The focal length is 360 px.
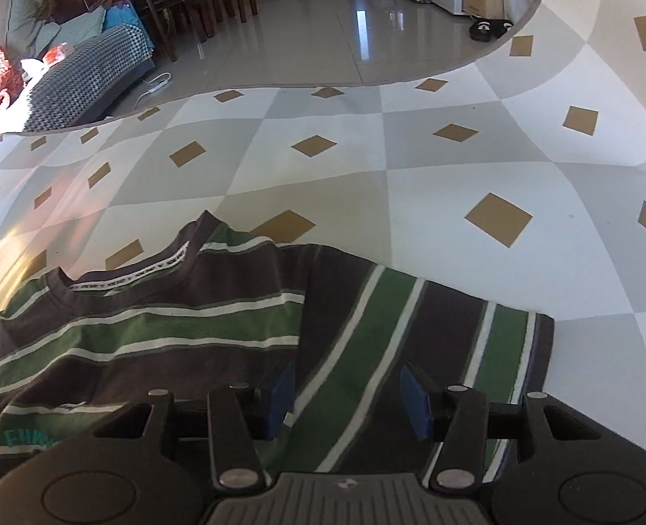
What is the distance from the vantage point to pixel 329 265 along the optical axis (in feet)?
0.82

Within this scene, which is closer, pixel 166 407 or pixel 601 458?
pixel 601 458

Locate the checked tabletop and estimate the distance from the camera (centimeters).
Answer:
(442, 177), 31.7 centimeters

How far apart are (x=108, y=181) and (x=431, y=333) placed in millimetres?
484

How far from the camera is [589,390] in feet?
0.55

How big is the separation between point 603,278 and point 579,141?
23.3 centimetres

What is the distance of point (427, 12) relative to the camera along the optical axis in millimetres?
1982

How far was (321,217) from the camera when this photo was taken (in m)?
0.30

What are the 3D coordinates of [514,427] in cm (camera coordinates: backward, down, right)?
(-7.9, 4.2, 4.9)

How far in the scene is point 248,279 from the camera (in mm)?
253

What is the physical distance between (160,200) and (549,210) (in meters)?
0.41

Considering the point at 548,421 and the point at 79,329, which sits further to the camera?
the point at 79,329

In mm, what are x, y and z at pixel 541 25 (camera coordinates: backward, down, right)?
(-410, -376, 328)

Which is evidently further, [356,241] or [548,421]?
[356,241]

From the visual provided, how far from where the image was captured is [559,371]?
18.0cm

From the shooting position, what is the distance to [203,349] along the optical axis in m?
0.22

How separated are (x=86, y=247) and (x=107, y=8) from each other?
1.92 m

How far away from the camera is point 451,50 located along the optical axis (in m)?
1.43
